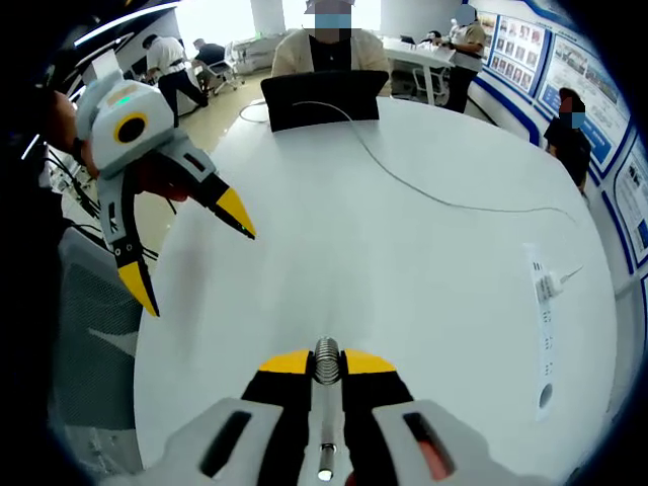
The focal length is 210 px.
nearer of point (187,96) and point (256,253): point (256,253)
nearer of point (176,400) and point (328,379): point (328,379)
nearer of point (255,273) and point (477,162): point (255,273)
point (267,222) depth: 10.4 inches
